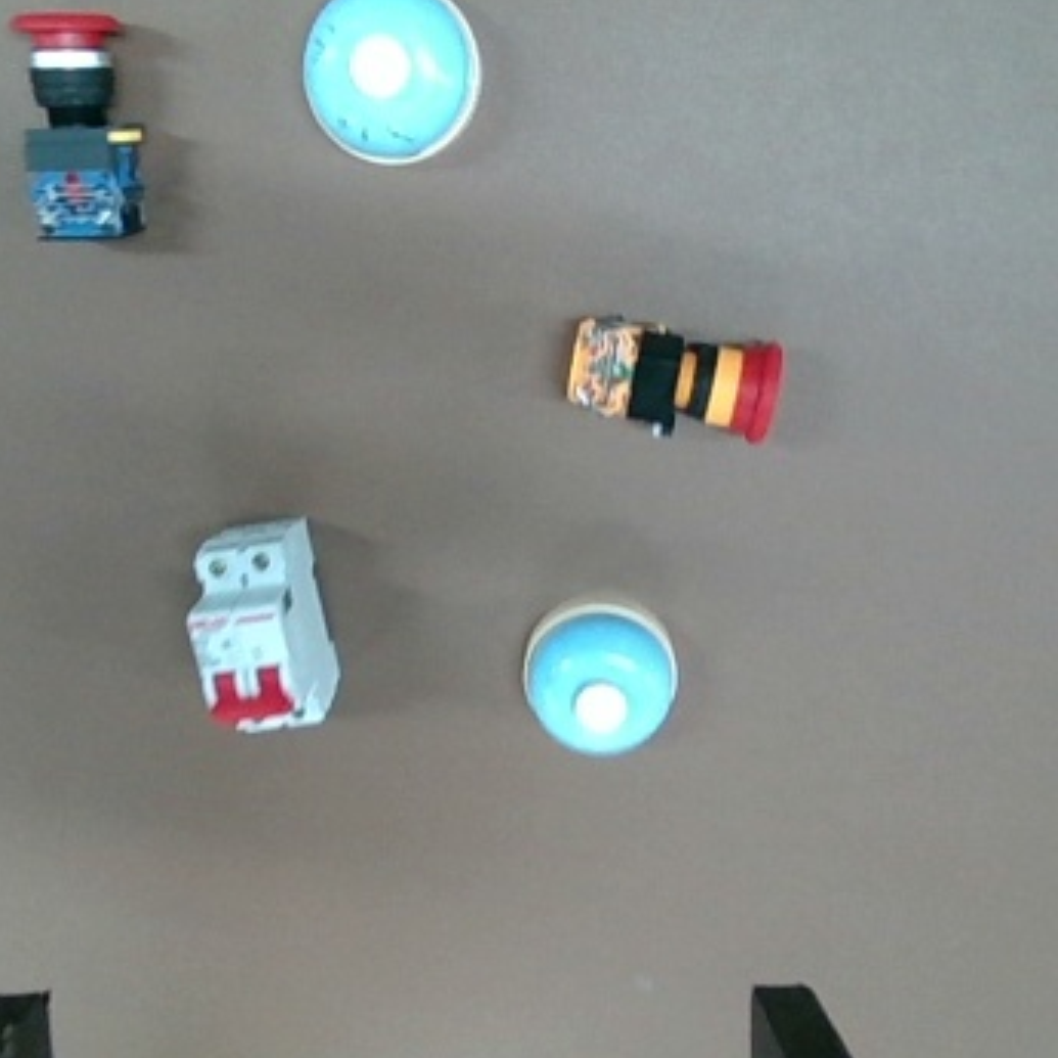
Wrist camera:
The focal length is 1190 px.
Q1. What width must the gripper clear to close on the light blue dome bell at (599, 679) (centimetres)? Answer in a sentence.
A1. Edge to edge, the light blue dome bell at (599, 679) spans 6.1 cm.

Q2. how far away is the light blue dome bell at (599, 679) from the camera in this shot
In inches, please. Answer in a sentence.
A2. The light blue dome bell at (599, 679) lies at roughly 18.7 in from the camera.

